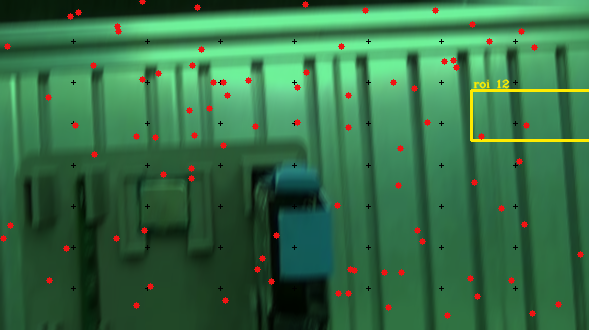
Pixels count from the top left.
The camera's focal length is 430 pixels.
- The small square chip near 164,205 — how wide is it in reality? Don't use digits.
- three centimetres
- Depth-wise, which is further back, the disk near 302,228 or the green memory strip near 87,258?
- the green memory strip
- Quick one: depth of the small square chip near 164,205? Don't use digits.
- thirty centimetres
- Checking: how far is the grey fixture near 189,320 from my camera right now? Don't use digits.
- thirty-one centimetres
